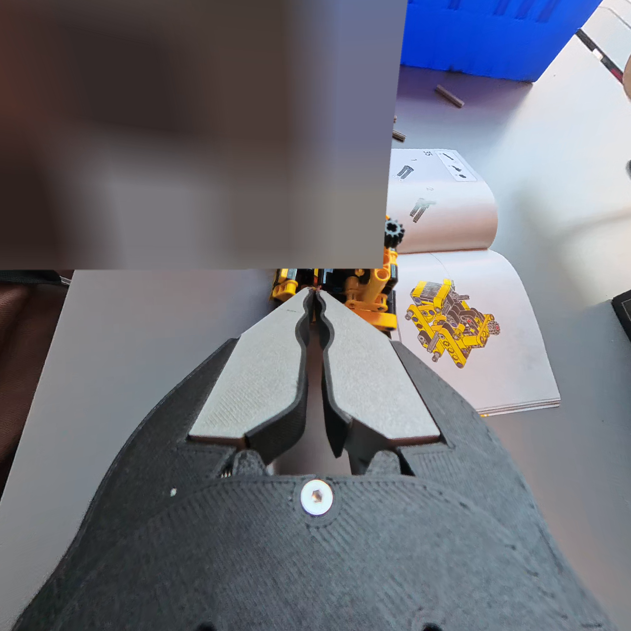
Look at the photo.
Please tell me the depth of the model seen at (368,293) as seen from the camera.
13.1 centimetres
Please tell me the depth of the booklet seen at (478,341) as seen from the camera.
17.1 centimetres
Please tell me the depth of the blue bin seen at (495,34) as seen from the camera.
28.2 centimetres
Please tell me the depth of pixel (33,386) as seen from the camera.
19.5 centimetres
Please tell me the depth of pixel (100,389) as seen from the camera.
15.0 centimetres
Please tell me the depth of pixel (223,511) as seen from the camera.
4.8 centimetres
